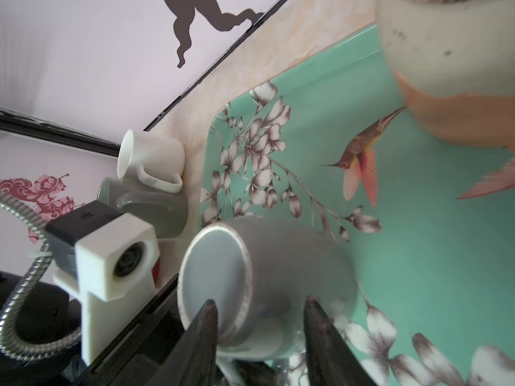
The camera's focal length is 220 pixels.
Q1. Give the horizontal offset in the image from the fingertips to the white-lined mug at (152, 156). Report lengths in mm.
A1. 177 left

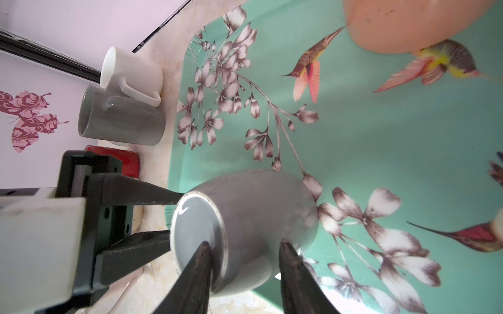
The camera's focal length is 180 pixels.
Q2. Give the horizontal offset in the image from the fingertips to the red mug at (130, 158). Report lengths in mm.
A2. 253 left

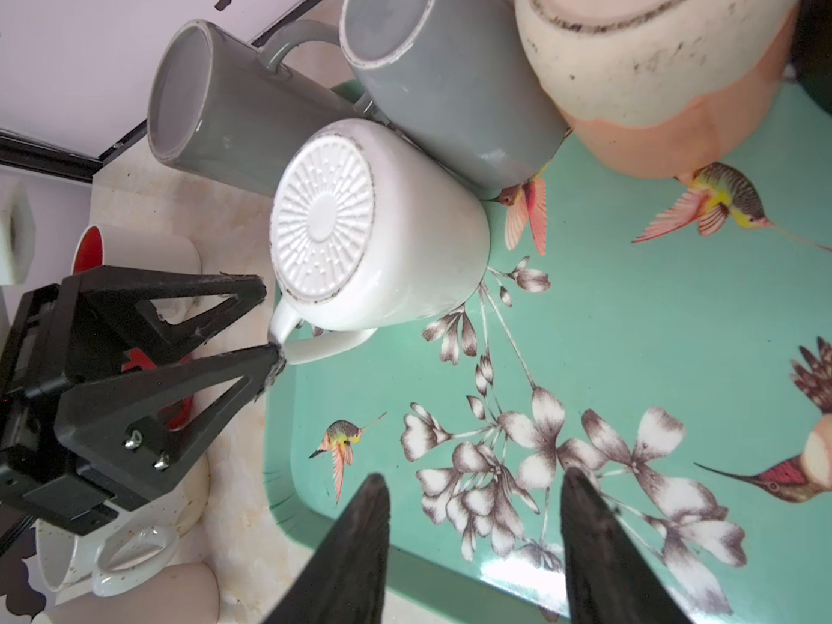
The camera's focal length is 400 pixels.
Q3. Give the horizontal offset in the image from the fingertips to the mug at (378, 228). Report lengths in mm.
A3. 43 left

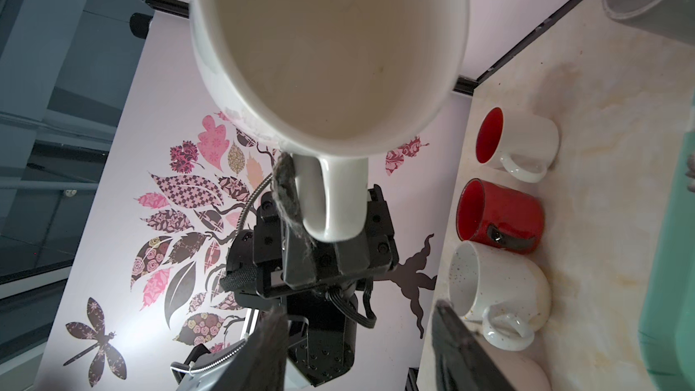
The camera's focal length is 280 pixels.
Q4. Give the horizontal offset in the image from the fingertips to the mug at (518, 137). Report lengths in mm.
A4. 209 right

